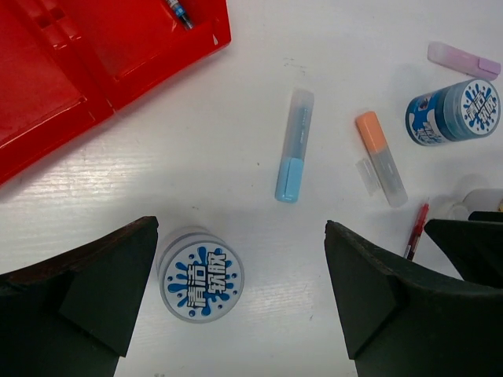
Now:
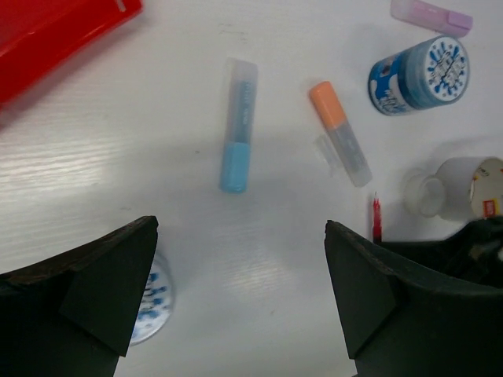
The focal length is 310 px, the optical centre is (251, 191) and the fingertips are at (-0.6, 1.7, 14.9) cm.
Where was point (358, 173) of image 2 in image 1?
[395, 194]
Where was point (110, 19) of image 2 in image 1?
[206, 50]
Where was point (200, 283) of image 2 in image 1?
[249, 283]
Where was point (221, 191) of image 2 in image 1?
[276, 200]
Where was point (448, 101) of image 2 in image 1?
[481, 135]
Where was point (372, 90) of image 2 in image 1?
[410, 122]
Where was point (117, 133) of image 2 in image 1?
[195, 143]
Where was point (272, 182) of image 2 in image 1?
[319, 196]
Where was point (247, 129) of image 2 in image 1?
[303, 148]
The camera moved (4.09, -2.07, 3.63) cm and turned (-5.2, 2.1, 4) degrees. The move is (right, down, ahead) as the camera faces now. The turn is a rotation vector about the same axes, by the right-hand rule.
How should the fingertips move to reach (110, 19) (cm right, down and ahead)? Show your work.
Match in image 1: (206, 50)
Lens distortion: small
Without the rotation = (206, 50) rotated by (5.2, -2.1, -4) degrees = (181, 18)
Disparity in x = 181 − 110 = 71 px
Pixels from centre = 181 − 251 = -70 px
Depth = (focal length × move right − pixels from centre × move ahead) / disparity = (310 × 4.09 − (-70) × 3.63) / 71 = (1267.9 − (-254.1)) / 71 = 1522 / 71 = 21.4 cm
Right of the camera ≈ -9.9 cm
Down from the camera ≈ -12.1 cm
Offset = (right, down, depth) − fingertips = (-9.9, -12.1, 21.4) − (-0.6, 1.7, 14.9) = (-9.3, -13.8, 6.5) cm
Between the fingers? no
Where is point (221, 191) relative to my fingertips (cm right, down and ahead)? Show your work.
Match in image 1: (276, 200)
Lens distortion: small
Without the rotation = (276, 200) rotated by (5.2, -2.1, -4) degrees = (264, 170)
Disparity in x = 264 − 221 = 43 px
Pixels from centre = 264 − 251 = 13 px
Depth = (focal length × move right − pixels from centre × move ahead) / disparity = (310 × 4.09 − 13 × 3.63) / 43 = (1267.9 − 47.19) / 43 = 1220.71 / 43 = 28.4 cm
Right of the camera = (x − centre x) × depth / focal length = (221 − 251) × 28.4 / 310 = -2.7 cm
Down from the camera = (y − centre y) × depth / focal length = (191 − 191) × 28.4 / 310 = 0.0 cm
Offset = (right, down, depth) − fingertips = (-2.7, 0.0, 28.4) − (-0.6, 1.7, 14.9) = (-2.1, -1.7, 13.5) cm
Between the fingers? no
